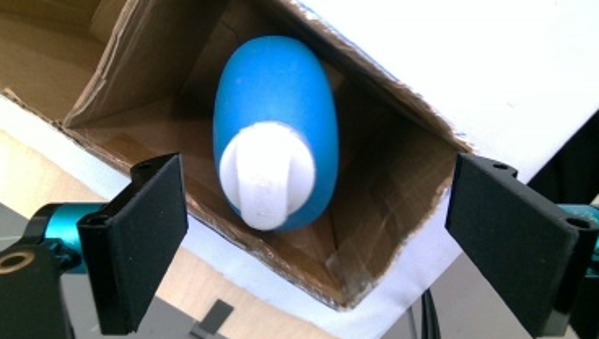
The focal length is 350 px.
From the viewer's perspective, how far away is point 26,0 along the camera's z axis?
0.214 m

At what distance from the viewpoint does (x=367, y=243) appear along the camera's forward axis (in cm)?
19.3

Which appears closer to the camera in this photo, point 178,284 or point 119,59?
point 119,59

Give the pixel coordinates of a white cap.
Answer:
[275, 134]

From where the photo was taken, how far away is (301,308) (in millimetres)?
366

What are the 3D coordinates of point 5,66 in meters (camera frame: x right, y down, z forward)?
(-0.134, -0.047, 0.155)

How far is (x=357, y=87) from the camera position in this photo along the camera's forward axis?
0.296 meters

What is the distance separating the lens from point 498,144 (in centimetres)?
31.3

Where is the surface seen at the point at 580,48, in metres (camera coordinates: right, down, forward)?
(0.226, -0.098, 0.290)

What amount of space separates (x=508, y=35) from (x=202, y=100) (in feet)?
0.842

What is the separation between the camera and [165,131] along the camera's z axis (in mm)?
206

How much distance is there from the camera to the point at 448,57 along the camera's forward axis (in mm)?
293

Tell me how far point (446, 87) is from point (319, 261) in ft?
0.633

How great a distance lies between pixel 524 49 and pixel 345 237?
0.716 feet

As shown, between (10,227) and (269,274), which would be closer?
(269,274)

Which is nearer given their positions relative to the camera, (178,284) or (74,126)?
(74,126)

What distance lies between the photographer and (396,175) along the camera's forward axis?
8.33 inches

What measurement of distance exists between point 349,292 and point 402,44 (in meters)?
0.207
